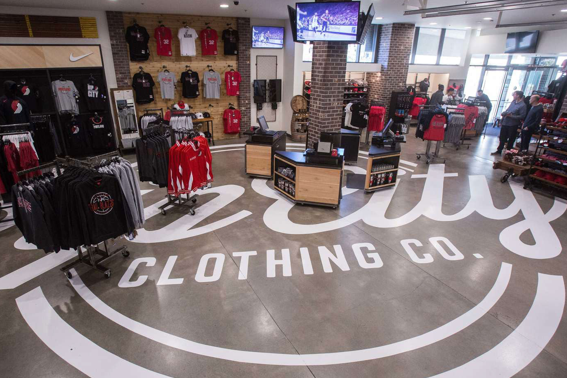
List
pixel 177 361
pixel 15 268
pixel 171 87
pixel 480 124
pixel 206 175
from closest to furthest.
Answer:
pixel 177 361
pixel 15 268
pixel 206 175
pixel 171 87
pixel 480 124

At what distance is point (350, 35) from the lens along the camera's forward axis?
6437 mm

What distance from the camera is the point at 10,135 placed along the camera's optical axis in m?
4.83

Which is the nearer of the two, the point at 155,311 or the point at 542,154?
the point at 155,311

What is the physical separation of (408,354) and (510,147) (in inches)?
336

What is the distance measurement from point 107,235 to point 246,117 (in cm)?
802

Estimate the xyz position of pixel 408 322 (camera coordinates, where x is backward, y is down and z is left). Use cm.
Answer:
(-338, 139, -129)

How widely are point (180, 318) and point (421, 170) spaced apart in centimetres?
690

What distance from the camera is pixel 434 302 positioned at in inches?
146

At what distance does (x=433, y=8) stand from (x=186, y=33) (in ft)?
21.1

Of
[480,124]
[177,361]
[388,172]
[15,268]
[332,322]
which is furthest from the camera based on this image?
[480,124]

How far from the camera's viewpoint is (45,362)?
2730mm

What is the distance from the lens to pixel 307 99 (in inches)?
423

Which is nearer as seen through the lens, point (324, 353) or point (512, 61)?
point (324, 353)

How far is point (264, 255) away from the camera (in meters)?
4.46

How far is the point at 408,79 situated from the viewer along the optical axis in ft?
47.3

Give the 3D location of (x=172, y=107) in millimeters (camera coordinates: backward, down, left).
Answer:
(-9237, -2332, 3247)

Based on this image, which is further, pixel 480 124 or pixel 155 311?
pixel 480 124

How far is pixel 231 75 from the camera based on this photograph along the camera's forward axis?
10.2m

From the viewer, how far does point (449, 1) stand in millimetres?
7852

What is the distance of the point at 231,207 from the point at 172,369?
3404 mm

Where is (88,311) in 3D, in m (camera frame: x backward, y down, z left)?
(-3.34, 1.34, 2.13)

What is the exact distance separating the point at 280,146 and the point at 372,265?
12.8ft
